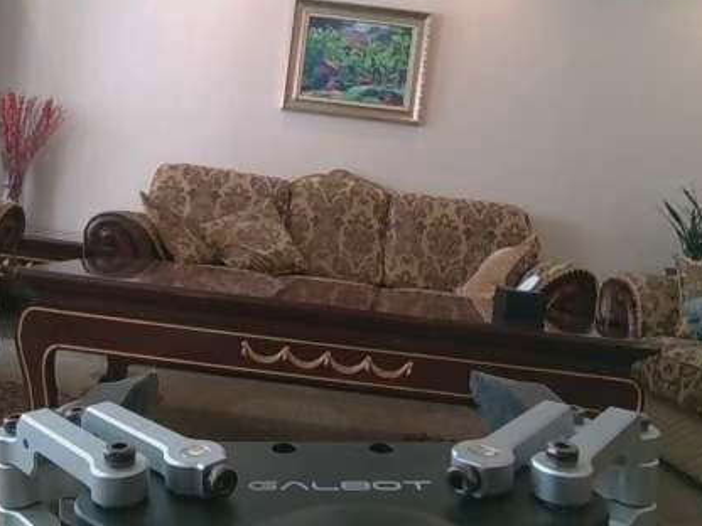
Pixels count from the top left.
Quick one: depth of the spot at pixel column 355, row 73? Around 3.802 meters.
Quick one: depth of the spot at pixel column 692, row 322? Around 2.468 meters.
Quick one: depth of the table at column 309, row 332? Around 1.766 meters.
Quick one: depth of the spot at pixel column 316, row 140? Around 3.824 meters.
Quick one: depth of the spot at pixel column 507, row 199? Around 3.919 meters.
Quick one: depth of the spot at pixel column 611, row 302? Around 2.917 meters.
